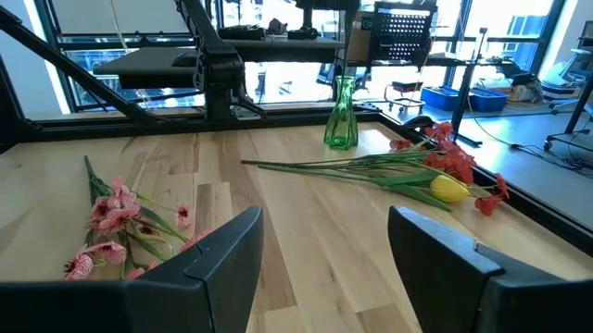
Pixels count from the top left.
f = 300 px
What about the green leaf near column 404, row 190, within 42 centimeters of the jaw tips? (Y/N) Y
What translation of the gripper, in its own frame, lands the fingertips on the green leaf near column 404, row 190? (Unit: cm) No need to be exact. The hand-frame displacement from the fingertips to the green leaf near column 404, row 190 is 13 centimeters to the right, 12 centimeters down and 28 centimeters forward.
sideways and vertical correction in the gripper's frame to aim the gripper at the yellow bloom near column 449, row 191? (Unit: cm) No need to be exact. The gripper should go 18 centimeters to the right and 11 centimeters down.
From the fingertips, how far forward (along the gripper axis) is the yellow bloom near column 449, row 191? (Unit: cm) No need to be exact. 26 centimeters or so.
